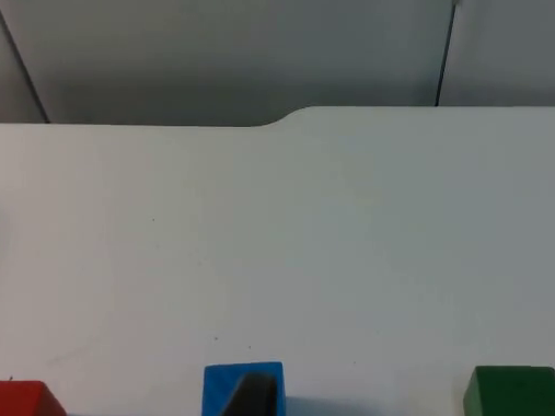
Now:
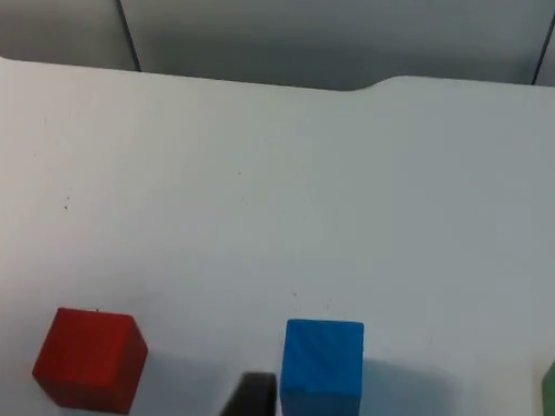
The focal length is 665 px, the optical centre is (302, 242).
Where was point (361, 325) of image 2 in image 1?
[280, 364]
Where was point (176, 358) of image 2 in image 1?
out of view
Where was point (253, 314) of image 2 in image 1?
[174, 363]
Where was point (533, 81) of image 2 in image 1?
[436, 102]
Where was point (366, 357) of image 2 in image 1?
[288, 396]
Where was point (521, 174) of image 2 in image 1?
[430, 195]
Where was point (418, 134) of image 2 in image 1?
[329, 163]
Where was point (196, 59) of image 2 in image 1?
[103, 105]
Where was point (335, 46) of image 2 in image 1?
[242, 82]
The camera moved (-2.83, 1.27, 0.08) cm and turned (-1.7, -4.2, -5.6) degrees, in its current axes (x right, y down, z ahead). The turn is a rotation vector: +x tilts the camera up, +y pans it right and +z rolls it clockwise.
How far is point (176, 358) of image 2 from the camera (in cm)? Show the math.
Match in image 1: out of view, so can't triangulate
Depth by eye: about 47.2 cm
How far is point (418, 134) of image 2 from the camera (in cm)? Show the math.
Match in image 1: (329, 163)
Lens distortion: small
Without the rotation = (329, 163) rotated by (1.7, 4.2, 5.6) degrees = (387, 148)
Shift in x = 387 - 418 = -31 px
Pixels from centre = 387 - 302 = 85 px
Depth = (focal length * move right - pixels from centre * move ahead) / shift = (665 * (-2.83) - 85 * 0.08) / (-31) = (-1881.95 - 6.8) / (-31) = -1888.75 / (-31) = 60.9 cm
